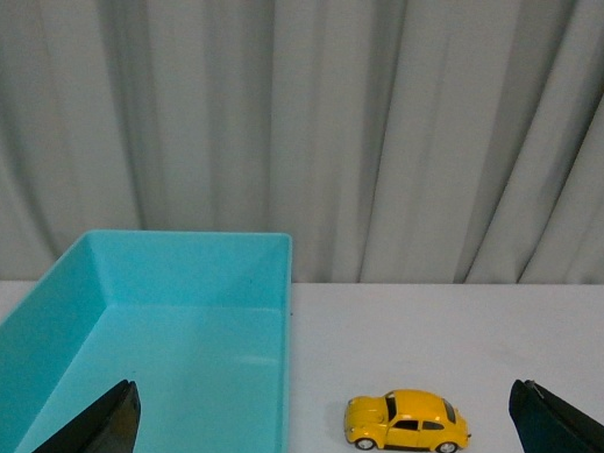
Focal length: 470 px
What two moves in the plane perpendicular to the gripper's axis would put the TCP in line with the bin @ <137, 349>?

left 16.1 centimetres, down 24.7 centimetres

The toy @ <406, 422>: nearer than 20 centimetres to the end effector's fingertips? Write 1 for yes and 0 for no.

0

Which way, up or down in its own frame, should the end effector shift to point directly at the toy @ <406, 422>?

down

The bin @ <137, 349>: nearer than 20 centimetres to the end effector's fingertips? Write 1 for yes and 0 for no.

0

